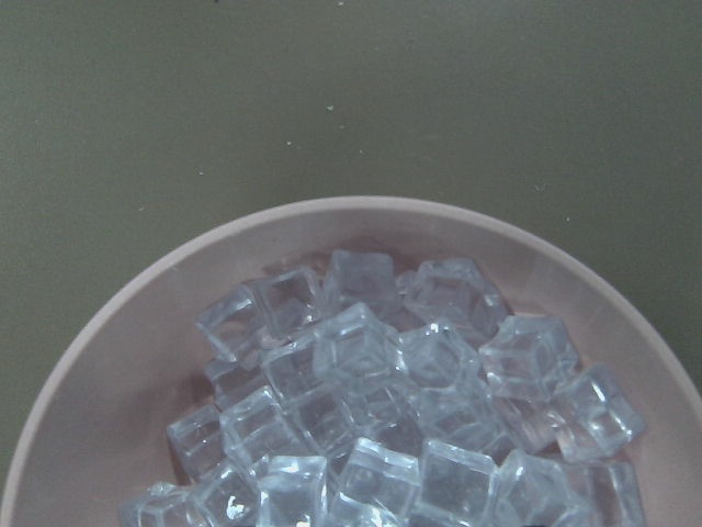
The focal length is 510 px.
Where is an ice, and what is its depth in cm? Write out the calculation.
Location: (293, 485)
Endpoints: (260, 491), (326, 491)
Apparent span = 326 − 260 = 66 px
Real span ≈ 2.2 cm
Distance from the camera = focal length × real span ÷ apparent span = 510 × 2.2 ÷ 66 = 17.0 cm
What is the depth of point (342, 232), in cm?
16.0
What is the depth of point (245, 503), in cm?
17.9
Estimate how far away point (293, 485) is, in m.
0.166
